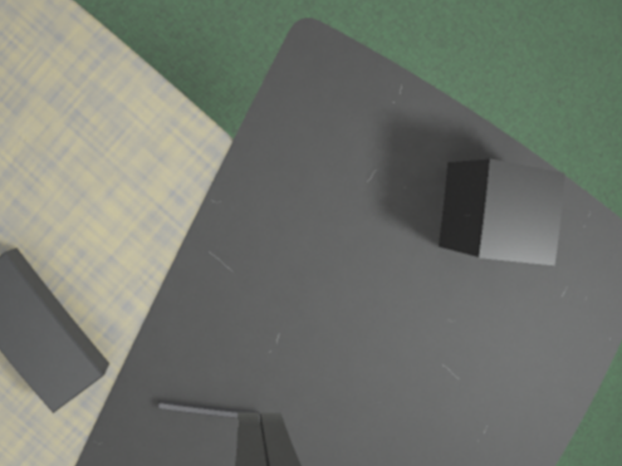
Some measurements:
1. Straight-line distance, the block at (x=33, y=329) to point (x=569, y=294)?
~0.414 meters
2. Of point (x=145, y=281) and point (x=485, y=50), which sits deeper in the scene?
point (x=485, y=50)
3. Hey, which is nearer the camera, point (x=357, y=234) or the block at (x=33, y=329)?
the block at (x=33, y=329)
